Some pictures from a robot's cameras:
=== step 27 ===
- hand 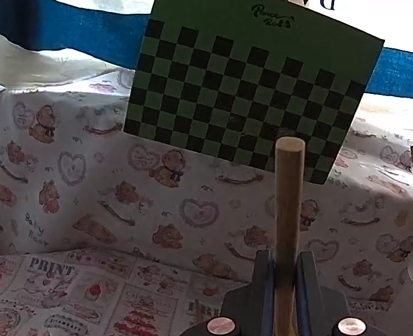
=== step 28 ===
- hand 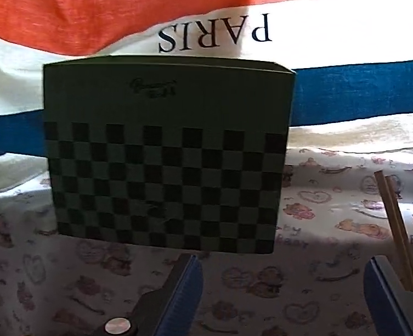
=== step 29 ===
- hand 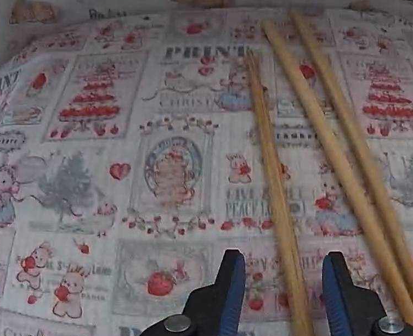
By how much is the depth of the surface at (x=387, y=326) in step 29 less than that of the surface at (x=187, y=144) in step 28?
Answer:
151mm
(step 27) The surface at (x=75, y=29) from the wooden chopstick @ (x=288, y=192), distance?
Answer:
287mm
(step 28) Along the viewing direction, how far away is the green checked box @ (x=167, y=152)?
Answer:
222mm
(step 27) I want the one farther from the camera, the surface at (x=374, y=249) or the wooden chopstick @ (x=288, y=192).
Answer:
the surface at (x=374, y=249)
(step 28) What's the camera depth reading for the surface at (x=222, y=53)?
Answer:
346mm
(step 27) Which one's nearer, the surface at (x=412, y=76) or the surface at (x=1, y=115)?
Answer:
the surface at (x=1, y=115)
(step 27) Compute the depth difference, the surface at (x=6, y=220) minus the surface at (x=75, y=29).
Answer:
57mm
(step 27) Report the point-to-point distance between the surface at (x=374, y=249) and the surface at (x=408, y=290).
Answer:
65mm
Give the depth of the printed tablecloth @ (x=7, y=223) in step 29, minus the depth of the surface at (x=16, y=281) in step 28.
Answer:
-155mm
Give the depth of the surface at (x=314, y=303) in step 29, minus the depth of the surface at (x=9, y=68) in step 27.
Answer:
-162mm
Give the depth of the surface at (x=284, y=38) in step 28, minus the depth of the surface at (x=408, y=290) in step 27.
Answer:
70mm
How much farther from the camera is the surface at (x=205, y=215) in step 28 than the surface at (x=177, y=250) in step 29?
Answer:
98mm
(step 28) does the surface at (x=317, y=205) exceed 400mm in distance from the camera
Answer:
no
